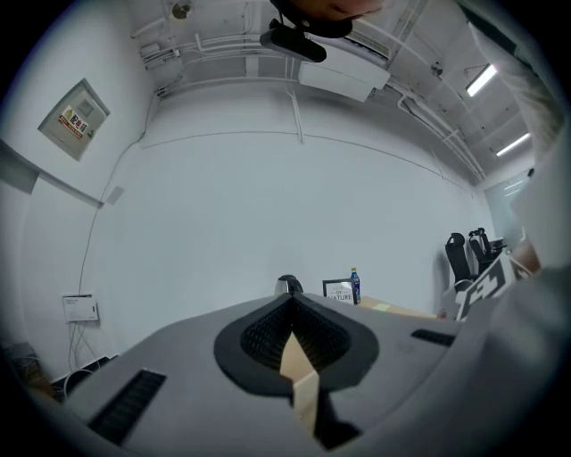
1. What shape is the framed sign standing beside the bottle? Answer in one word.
Rectangular
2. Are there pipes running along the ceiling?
Yes, there are several.
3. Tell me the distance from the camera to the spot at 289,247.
Approx. 87.1 centimeters.
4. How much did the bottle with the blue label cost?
I can't tell the bottle's price from this photo.
